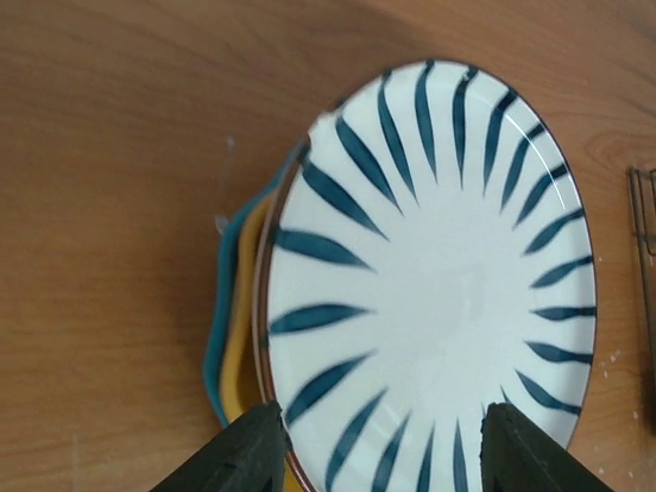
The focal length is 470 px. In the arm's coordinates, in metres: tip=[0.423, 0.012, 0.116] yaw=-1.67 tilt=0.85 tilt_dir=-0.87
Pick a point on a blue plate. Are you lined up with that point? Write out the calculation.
Blue plate: pixel (214, 369)
Going straight down, the gripper lands at: (273, 400)
Gap right in the picture ≈ -0.009 m
Gap up in the picture ≈ 0.008 m
Picture right, in the arm's axes = (cos(yaw), sin(yaw)) = (cos(-1.67), sin(-1.67)) = (-0.099, -0.995)
Picture up, in the arm's axes = (-sin(yaw), cos(yaw)) = (0.995, -0.099)
Move = gap right * picture right + gap up * picture up = -0.009 * (-0.099, -0.995) + 0.008 * (0.995, -0.099) = (0.009, 0.008) m
Goal = tip + move = (0.423, 0.012) + (0.009, 0.008) = (0.432, 0.020) m
Length of the move = sqrt(0.009^2 + 0.008^2) = 0.012 m
Lined up (within 0.02 m)? 0.012 < 0.02, so yes
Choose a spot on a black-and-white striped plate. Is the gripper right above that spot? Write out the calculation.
Black-and-white striped plate: pixel (428, 273)
Going straight down, the gripper lands at: (273, 400)
Gap right in the picture ≈ 0.073 m
Gap up in the picture ≈ 0.043 m
Picture right, in the arm's axes = (cos(yaw), sin(yaw)) = (cos(-1.67), sin(-1.67)) = (-0.099, -0.995)
Picture up, in the arm's axes = (-sin(yaw), cos(yaw)) = (0.995, -0.099)
Move = gap right * picture right + gap up * picture up = 0.073 * (-0.099, -0.995) + 0.043 * (0.995, -0.099) = (0.036, -0.077) m
Goal = tip + move = (0.423, 0.012) + (0.036, -0.077) = (0.459, -0.065) m
Length of the move = sqrt(0.036^2 + (-0.077)^2) = 0.085 m
Lined up (within 0.02 m)? 0.085 >= 0.02, so no
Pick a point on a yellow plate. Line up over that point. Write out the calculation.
Yellow plate: pixel (244, 333)
Going straight down, the gripper lands at: (273, 400)
Gap right in the picture ≈ -0.006 m
Gap up in the picture ≈ 0.020 m
Picture right, in the arm's axes = (cos(yaw), sin(yaw)) = (cos(-1.67), sin(-1.67)) = (-0.099, -0.995)
Picture up, in the arm's axes = (-sin(yaw), cos(yaw)) = (0.995, -0.099)
Move = gap right * picture right + gap up * picture up = -0.006 * (-0.099, -0.995) + 0.020 * (0.995, -0.099) = (0.020, 0.004) m
Goal = tip + move = (0.423, 0.012) + (0.020, 0.004) = (0.443, 0.016) m
Length of the move = sqrt(0.020^2 + 0.004^2) = 0.02040 m
Already lined up (within 0.02 m)? 0.02040 >= 0.02, so no
